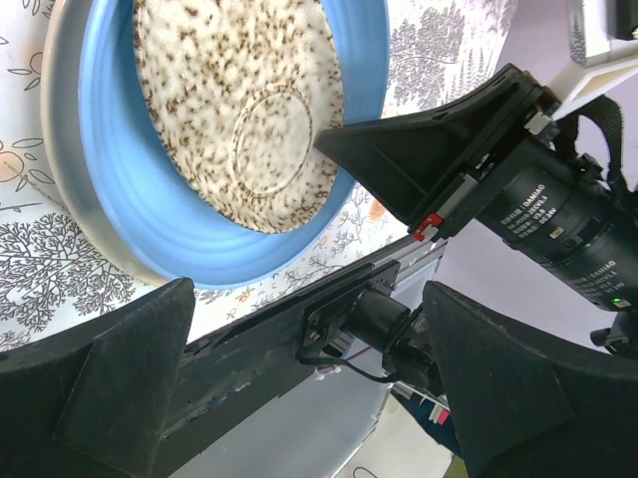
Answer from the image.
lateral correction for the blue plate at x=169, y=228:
Left 2.8in.
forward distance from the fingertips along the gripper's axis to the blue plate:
2.0in.
